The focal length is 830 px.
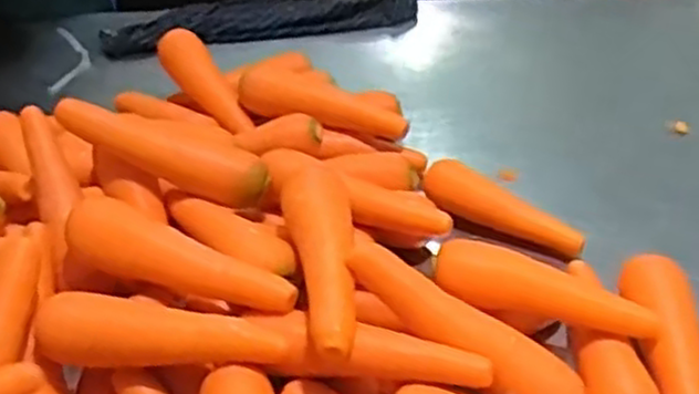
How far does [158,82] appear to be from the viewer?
1.113m

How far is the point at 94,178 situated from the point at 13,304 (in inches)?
8.19

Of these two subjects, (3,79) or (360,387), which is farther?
(3,79)

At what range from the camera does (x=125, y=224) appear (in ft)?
2.068

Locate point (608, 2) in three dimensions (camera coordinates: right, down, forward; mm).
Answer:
(353, -264, 1125)

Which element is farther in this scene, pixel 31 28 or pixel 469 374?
pixel 31 28

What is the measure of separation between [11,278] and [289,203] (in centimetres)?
21.9

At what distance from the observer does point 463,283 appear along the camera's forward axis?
2.058 feet

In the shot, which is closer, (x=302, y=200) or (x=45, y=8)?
(x=302, y=200)

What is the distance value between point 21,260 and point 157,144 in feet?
0.533

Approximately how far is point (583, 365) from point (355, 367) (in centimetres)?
18.3

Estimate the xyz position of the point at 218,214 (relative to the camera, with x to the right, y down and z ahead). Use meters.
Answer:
(-0.115, 0.015, 0.721)

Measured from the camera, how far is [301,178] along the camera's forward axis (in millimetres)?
691

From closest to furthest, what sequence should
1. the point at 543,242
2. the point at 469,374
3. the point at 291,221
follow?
the point at 469,374, the point at 291,221, the point at 543,242

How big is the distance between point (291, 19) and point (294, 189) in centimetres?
49.6

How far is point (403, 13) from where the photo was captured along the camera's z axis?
1.126 m

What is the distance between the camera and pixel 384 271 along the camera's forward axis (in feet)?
2.015

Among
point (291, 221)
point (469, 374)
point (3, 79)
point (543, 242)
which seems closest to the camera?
point (469, 374)

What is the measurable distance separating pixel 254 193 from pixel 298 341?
7.75 inches

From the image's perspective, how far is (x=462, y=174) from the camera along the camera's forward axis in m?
0.803

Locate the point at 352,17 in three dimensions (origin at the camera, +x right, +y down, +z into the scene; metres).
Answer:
(0.004, -0.243, 1.111)

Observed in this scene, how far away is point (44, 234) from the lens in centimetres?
67.7

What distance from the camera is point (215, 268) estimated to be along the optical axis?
1.998 feet
